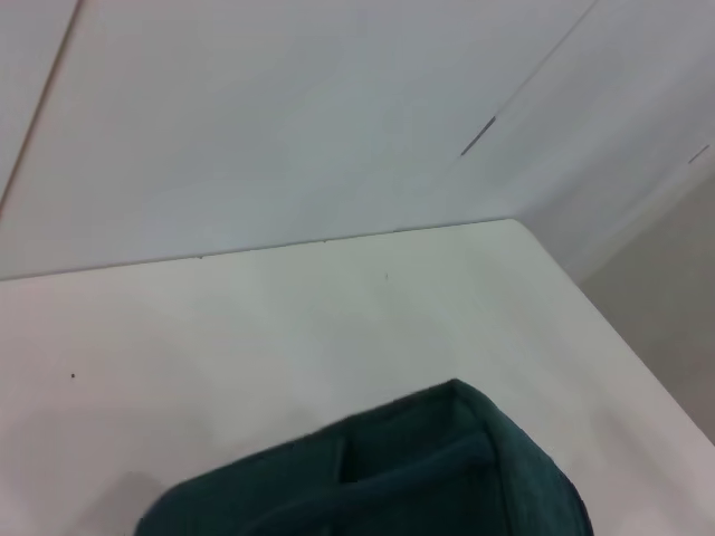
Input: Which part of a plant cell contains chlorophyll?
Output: the chloroplast
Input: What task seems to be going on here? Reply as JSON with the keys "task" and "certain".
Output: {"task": "handling or folding a piece of fabric", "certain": false}
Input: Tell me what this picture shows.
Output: A dark green piece of fabric lies on a plain white surface, with pale, scuffed panels behind it.
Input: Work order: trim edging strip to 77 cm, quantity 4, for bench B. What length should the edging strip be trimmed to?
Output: The edging strip should be trimmed to 77 cm.
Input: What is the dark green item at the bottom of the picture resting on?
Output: a white tabletop
Input: Verify: point (568,220) has smaller depth from the camera than the wall at (335,111). True or false?
Output: false
